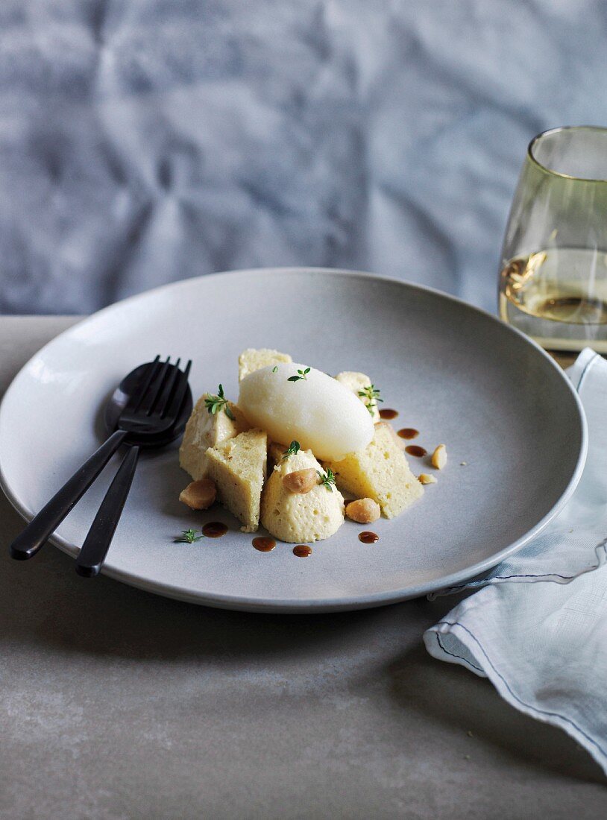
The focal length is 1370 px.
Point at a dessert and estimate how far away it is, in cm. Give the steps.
Position in the image: (308, 458)
Endpoints: (187, 434), (443, 466)
Size in the image = √((443 - 187)² + (466 - 434)²) = 258 px
Real size ≈ 11.7 cm
Distance from the camera = focal length × real size / size in the image = 1370 × 11.7 / 258 = 62.1 cm
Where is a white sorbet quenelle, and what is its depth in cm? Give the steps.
Position in the image: (306, 410)
Endpoints: (241, 384), (372, 436)
Size in the image = √((372 - 241)² + (436 - 384)²) = 141 px
Real size ≈ 6.4 cm
Distance from the camera = focal length × real size / size in the image = 1370 × 6.4 / 141 = 62.2 cm
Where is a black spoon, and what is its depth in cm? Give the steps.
Position in the image: (123, 475)
Endpoints: (85, 576), (177, 360)
Size in the image = √((177 - 85)² + (576 - 360)²) = 235 px
Real size ≈ 10.0 cm
Distance from the camera = focal length × real size / size in the image = 1370 × 10.0 / 235 = 58.3 cm
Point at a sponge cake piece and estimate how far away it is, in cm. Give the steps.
Position in the image: (240, 475)
Endpoints: (238, 434), (243, 531)
Size in the image = √((243 - 238)² + (531 - 434)²) = 97 px
Real size ≈ 4.3 cm
Distance from the camera = focal length × real size / size in the image = 1370 × 4.3 / 97 = 60.7 cm
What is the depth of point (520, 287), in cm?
77.0
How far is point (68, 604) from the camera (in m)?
0.583
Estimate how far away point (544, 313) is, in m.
0.757
